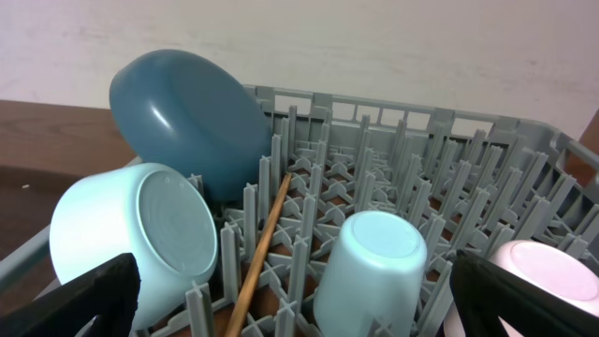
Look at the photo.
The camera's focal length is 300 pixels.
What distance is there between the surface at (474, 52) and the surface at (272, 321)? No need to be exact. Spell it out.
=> fifty-six centimetres
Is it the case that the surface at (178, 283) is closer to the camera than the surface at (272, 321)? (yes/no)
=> yes
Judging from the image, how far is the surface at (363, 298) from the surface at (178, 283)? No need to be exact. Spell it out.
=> eleven centimetres
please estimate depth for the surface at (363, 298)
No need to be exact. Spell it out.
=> eighteen centimetres
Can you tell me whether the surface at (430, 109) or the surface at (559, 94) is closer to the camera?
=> the surface at (430, 109)
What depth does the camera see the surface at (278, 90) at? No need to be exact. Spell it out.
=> forty-nine centimetres
